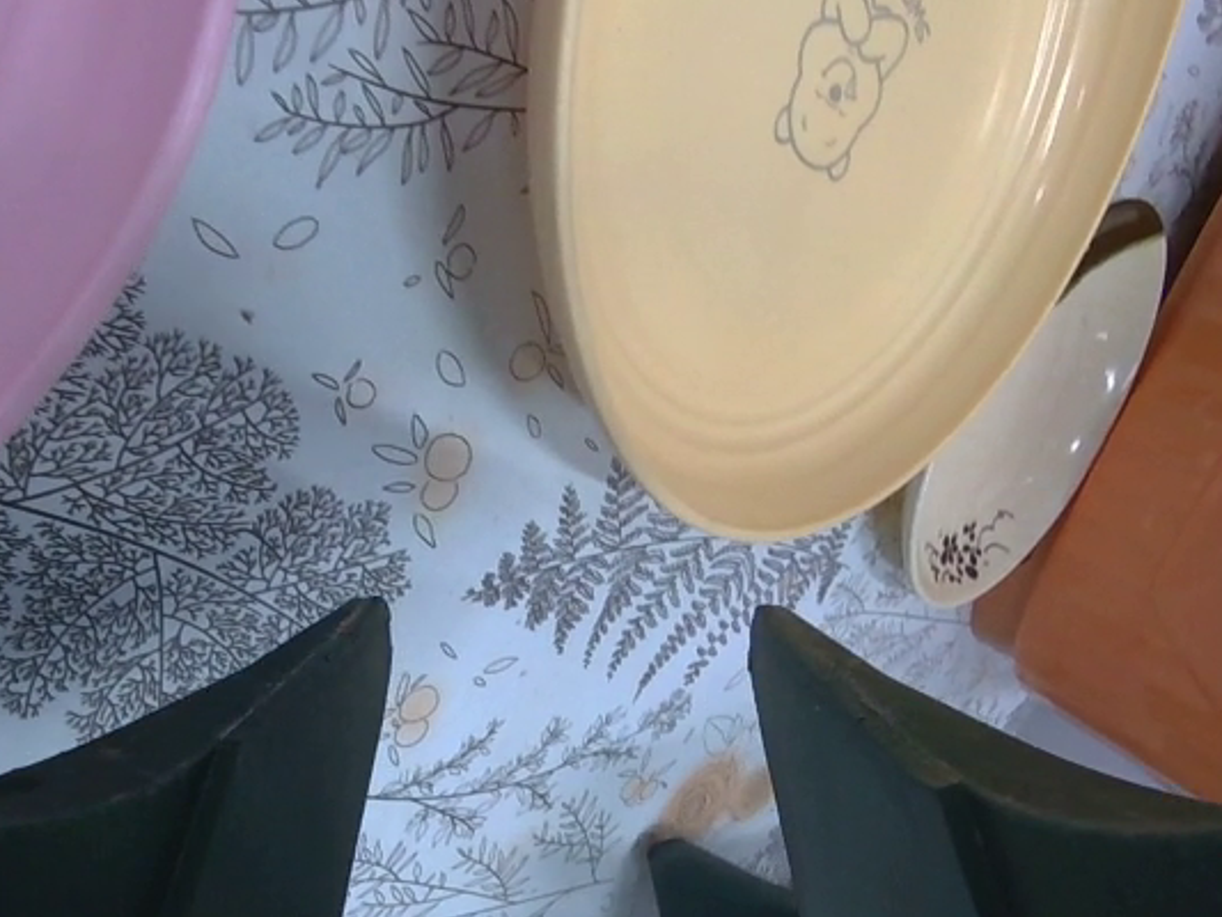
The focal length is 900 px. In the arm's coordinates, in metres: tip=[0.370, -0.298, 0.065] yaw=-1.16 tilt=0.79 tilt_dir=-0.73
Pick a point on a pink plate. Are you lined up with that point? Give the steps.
Pink plate: pixel (35, 90)
Going straight down, the gripper lands at: (422, 521)
Gap right in the image ≈ -0.050 m
Gap up in the image ≈ 0.083 m
Image right, in the arm's axes = (cos(yaw), sin(yaw)) = (cos(-1.16), sin(-1.16)) = (0.399, -0.917)
Image up, in the arm's axes = (-sin(yaw), cos(yaw)) = (0.917, 0.399)
Move = gap right * image right + gap up * image up = -0.050 * (0.399, -0.917) + 0.083 * (0.917, 0.399) = (0.056, 0.079) m
Goal = tip + move = (0.370, -0.298) + (0.056, 0.079) = (0.426, -0.219) m
Length of the move = sqrt(0.056^2 + 0.079^2) = 0.097 m
Lined up (within 0.02 m)? 0.097 >= 0.02, so no
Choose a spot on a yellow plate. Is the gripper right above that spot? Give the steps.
Yellow plate: pixel (826, 177)
Going straight down, the gripper lands at: (422, 521)
Gap right in the image ≈ 0.105 m
Gap up in the image ≈ 0.051 m
Image right, in the arm's axes = (cos(yaw), sin(yaw)) = (cos(-1.16), sin(-1.16)) = (0.399, -0.917)
Image up, in the arm's axes = (-sin(yaw), cos(yaw)) = (0.917, 0.399)
Move = gap right * image right + gap up * image up = 0.105 * (0.399, -0.917) + 0.051 * (0.917, 0.399) = (0.089, -0.076) m
Goal = tip + move = (0.370, -0.298) + (0.089, -0.076) = (0.459, -0.374) m
Length of the move = sqrt(0.089^2 + (-0.076)^2) = 0.117 m
Lined up (within 0.02 m)? 0.117 >= 0.02, so no
